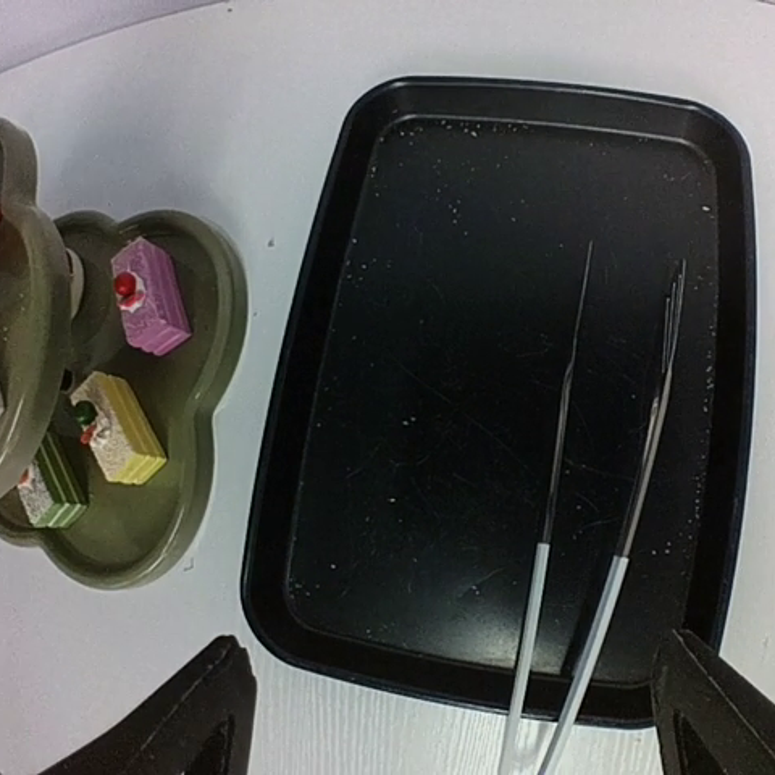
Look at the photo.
Input: Which side border of the image, right or left, has more space between it and the pink cake at (150,305)?
Output: Right
Input: Stitching this image onto the right end of a panorama, would the pink cake at (150,305) sit nearer the stitch line than the far edge?
Output: Yes
